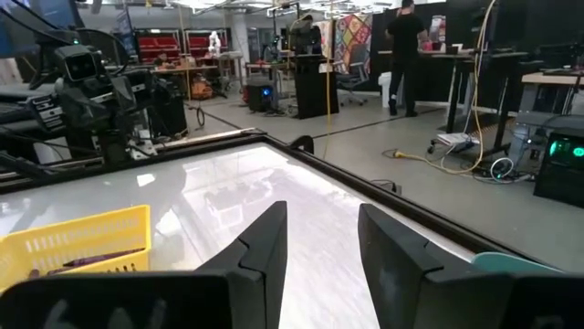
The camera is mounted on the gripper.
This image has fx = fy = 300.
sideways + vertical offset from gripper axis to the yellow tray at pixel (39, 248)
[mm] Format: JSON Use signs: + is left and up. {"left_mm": 300, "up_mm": -147}
